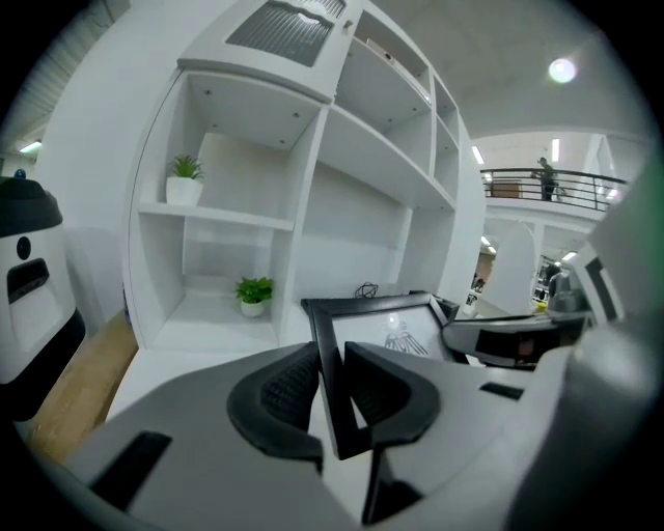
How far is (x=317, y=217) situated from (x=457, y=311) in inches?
27.77

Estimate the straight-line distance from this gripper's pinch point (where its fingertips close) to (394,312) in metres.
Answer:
0.063

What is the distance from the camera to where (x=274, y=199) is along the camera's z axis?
1.631 feet

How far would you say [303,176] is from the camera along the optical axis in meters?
0.249

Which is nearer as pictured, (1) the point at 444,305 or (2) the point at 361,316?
(2) the point at 361,316

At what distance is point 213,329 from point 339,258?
52.3cm

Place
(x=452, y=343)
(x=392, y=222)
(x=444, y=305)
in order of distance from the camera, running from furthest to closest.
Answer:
1. (x=392, y=222)
2. (x=444, y=305)
3. (x=452, y=343)

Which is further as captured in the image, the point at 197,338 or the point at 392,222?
the point at 392,222

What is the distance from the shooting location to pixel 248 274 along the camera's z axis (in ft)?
1.714

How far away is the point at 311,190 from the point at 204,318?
0.533 m

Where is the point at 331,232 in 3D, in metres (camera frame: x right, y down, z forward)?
(0.000, -0.134, 0.636)

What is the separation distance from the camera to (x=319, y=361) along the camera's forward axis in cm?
10.5

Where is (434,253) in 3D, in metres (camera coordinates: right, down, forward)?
(0.505, -0.058, 0.690)

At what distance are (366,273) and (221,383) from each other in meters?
0.756

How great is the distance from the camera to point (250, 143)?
15.94 inches

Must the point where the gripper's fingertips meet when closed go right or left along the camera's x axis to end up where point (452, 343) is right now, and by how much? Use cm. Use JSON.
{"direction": "right", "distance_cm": 10.2}

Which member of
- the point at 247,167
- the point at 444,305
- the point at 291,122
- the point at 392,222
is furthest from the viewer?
the point at 392,222

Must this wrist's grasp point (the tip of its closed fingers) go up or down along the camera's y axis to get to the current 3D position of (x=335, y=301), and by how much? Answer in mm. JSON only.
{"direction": "up", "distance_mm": 22}

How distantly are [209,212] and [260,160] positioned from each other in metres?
0.370

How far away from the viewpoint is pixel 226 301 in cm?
40.5

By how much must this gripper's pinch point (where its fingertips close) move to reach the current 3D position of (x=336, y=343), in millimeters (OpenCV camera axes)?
(-4, 9, 7)

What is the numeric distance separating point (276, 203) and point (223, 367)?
0.533m

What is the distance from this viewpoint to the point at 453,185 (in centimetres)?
58.4

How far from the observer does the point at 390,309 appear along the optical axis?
14.3cm

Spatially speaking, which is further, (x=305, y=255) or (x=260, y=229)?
(x=305, y=255)

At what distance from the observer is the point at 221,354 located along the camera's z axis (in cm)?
23.6

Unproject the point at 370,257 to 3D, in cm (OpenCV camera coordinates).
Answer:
(19.6, -3.8, 76.5)
